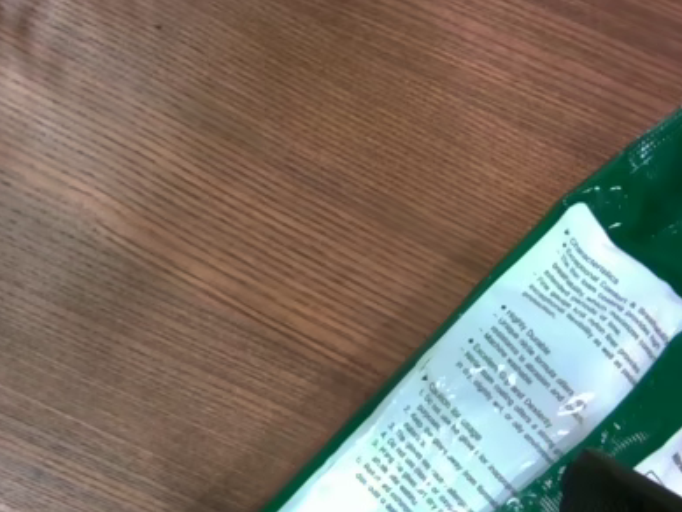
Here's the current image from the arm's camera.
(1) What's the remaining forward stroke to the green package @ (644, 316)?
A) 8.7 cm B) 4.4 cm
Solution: A) 8.7 cm
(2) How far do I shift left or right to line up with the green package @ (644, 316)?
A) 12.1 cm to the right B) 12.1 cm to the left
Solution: A) 12.1 cm to the right
